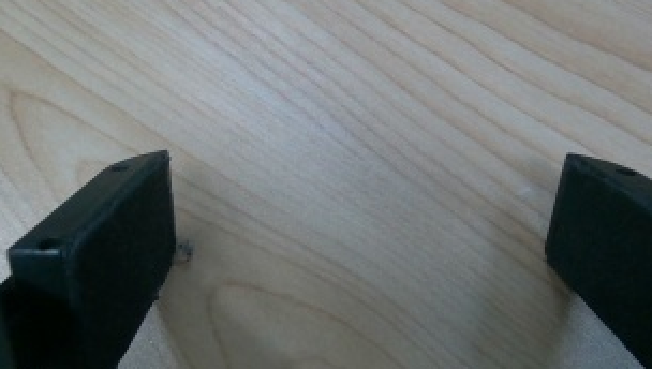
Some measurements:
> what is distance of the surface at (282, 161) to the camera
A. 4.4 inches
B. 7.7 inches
A.
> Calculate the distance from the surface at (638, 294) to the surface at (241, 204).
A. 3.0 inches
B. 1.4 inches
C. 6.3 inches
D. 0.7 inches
A.
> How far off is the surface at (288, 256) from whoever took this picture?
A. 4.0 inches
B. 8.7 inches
A.
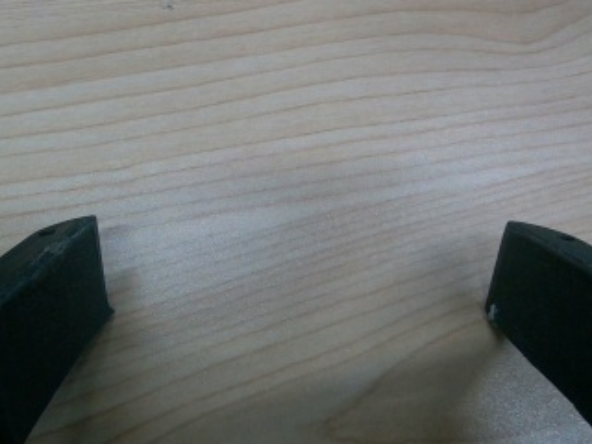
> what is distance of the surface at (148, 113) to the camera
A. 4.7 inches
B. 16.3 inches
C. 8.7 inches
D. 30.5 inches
A.
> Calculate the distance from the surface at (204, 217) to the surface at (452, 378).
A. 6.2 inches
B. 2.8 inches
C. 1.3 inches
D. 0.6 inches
B.
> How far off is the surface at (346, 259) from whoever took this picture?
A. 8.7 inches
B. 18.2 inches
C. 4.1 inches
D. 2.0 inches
C.
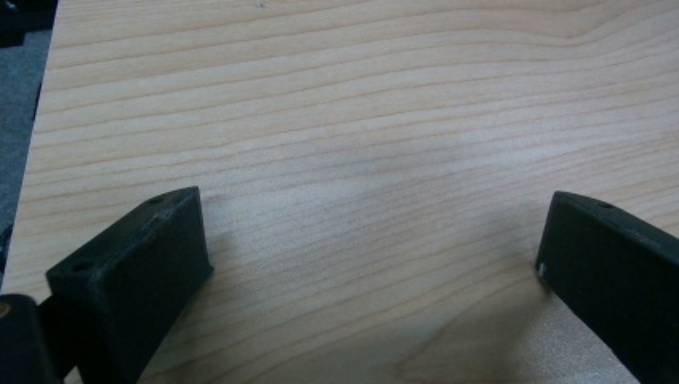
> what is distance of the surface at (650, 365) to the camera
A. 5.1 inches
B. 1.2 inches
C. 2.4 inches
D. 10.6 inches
C.
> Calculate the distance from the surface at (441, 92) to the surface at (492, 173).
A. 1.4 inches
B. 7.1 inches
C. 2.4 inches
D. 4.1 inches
A.
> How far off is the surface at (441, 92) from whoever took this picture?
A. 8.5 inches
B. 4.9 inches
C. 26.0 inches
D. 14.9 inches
B.
